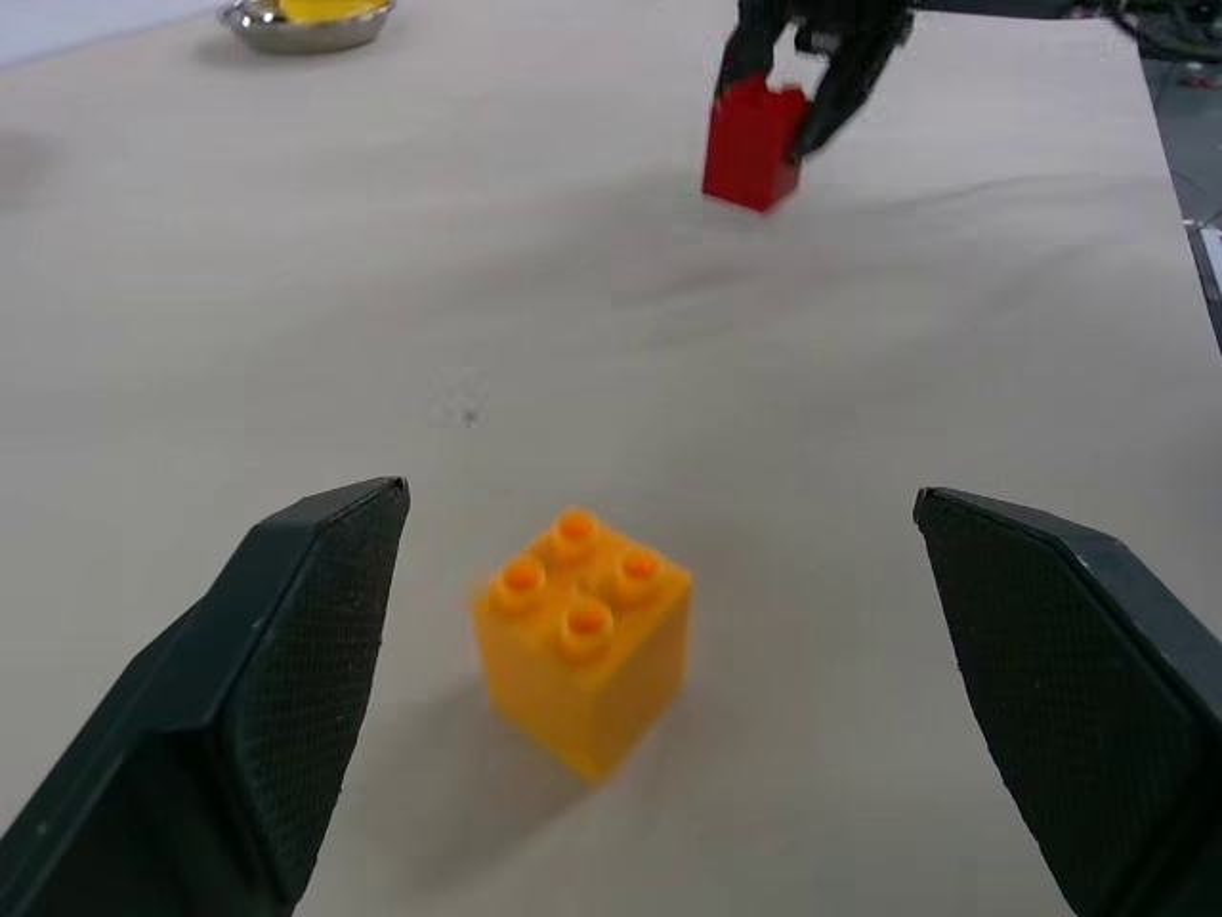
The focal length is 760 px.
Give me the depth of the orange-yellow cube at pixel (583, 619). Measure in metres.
About 0.142 m
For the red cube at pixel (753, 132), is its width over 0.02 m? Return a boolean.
True
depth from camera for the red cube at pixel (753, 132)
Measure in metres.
About 0.329 m
